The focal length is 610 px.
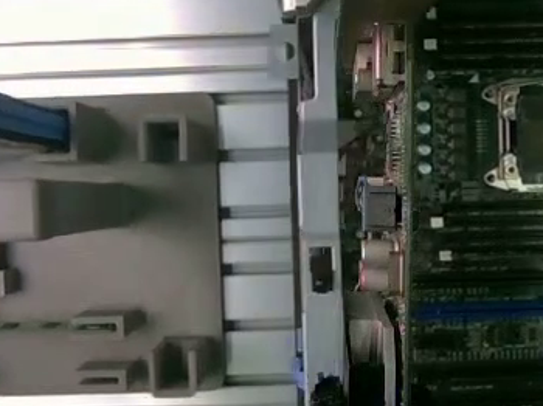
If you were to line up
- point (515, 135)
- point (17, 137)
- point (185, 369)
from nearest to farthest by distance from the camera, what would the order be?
point (17, 137) < point (515, 135) < point (185, 369)

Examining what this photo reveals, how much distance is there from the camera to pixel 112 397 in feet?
1.485

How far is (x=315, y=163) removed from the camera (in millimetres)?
259

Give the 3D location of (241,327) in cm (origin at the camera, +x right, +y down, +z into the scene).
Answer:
(-2.1, 9.0, 44.2)

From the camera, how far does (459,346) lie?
1.315 feet

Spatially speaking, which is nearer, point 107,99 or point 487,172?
point 487,172

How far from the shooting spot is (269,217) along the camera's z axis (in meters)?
0.435

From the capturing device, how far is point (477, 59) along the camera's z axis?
39.4 cm

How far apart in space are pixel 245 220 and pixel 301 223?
0.588 feet

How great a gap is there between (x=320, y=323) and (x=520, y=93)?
23.1 cm

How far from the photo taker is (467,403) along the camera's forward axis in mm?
400

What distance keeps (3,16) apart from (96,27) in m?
0.067

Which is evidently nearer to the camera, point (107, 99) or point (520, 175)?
point (520, 175)

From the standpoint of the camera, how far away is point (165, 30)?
1.445ft

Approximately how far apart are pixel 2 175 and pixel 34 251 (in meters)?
0.057

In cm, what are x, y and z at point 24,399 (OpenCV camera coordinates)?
(-17.8, 14.2, 46.0)

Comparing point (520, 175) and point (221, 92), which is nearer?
point (520, 175)

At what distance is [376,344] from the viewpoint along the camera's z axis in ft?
0.455

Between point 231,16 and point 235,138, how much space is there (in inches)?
3.35

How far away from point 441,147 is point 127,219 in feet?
0.728

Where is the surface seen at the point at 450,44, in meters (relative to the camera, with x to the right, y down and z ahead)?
(0.118, -0.105, 0.393)

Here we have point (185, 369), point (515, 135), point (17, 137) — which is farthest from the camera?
point (185, 369)

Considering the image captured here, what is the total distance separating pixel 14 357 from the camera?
1.486 ft
